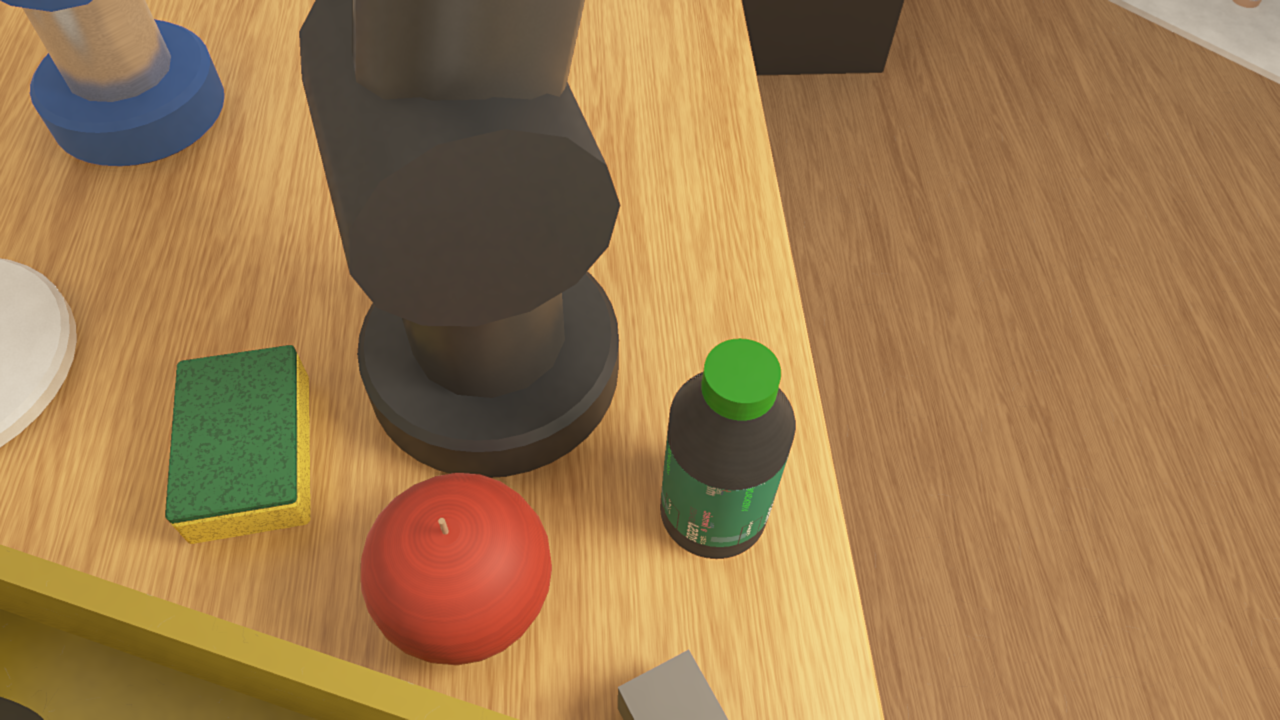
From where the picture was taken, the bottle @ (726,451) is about 38 centimeters away.
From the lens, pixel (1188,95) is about 160 centimeters away.
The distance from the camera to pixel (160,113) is 57 centimeters.
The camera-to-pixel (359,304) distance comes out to 54 centimeters.
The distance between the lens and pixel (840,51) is 156 centimeters.
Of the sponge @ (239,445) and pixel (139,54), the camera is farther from pixel (139,54).
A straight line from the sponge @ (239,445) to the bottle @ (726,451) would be 23 centimeters long.
